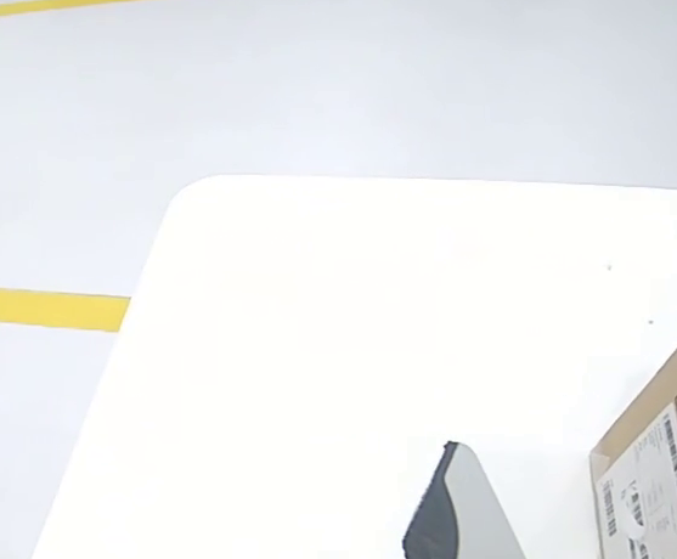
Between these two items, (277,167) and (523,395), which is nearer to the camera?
(523,395)

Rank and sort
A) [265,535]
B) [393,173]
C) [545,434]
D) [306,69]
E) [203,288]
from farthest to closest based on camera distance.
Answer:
1. [306,69]
2. [393,173]
3. [203,288]
4. [545,434]
5. [265,535]

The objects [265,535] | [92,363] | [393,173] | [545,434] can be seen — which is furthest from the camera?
[393,173]

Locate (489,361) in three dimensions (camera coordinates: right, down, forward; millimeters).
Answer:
(105, 60, 458)

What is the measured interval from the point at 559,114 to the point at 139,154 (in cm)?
103.6

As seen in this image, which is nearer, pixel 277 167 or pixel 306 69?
pixel 277 167

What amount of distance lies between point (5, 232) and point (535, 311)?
4.471 ft

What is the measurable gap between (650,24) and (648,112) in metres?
0.390

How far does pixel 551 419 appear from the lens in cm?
42.9

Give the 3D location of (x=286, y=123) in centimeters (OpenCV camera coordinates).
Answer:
(-14.2, -40.7, 167.9)

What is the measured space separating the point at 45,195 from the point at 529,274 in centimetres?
137.3

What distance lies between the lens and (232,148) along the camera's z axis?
161.6 cm

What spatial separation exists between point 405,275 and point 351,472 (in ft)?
0.583

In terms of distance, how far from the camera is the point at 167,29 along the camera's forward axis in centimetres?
201.5

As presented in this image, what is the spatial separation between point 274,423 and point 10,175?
1497 mm

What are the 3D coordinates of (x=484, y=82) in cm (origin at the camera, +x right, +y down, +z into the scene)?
(35.0, -48.7, 177.4)

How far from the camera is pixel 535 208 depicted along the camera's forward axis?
56.0 centimetres

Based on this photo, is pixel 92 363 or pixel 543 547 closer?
pixel 543 547

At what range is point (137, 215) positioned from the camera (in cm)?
145.4

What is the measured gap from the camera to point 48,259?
1352 millimetres

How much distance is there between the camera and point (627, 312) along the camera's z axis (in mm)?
491

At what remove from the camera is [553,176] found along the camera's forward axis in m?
1.539

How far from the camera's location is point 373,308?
0.489 meters
